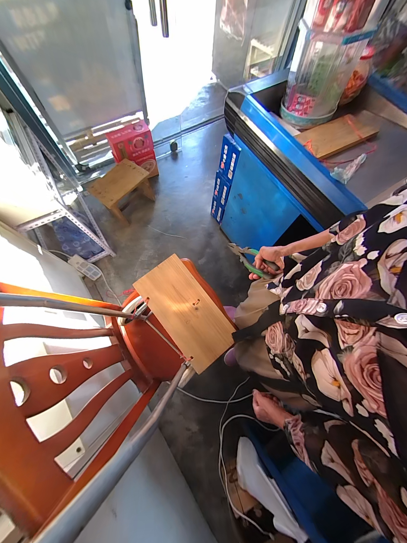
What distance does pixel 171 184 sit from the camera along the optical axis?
1.573 meters

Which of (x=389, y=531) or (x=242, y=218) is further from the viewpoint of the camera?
(x=242, y=218)

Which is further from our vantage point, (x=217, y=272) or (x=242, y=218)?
(x=217, y=272)

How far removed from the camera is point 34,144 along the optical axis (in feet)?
3.312

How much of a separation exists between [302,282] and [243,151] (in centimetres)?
71.7

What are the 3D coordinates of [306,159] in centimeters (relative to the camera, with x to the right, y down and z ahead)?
(31.5, -34.2, 59.5)

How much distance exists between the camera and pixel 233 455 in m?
1.021

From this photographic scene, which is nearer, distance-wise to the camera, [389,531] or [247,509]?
[389,531]

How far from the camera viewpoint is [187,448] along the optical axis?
3.426ft

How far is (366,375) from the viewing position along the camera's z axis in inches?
7.39

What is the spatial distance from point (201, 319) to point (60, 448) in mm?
401

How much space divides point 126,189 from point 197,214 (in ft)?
1.707

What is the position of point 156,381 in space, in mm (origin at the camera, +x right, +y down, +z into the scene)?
(-174, 409, 724)

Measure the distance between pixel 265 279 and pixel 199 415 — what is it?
3.228 ft

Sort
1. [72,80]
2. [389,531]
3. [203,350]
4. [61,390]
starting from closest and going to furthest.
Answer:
[389,531] → [61,390] → [203,350] → [72,80]

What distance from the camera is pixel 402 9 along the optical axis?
3.613ft

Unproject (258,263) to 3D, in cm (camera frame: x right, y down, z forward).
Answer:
(15.0, -2.2, 53.5)

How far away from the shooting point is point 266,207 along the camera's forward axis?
895mm

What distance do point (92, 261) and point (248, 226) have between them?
3.246 ft

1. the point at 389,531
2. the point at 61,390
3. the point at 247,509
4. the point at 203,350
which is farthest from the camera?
the point at 247,509

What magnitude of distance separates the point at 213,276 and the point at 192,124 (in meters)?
1.419

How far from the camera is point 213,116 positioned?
68.61 inches

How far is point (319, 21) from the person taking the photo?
0.568 meters
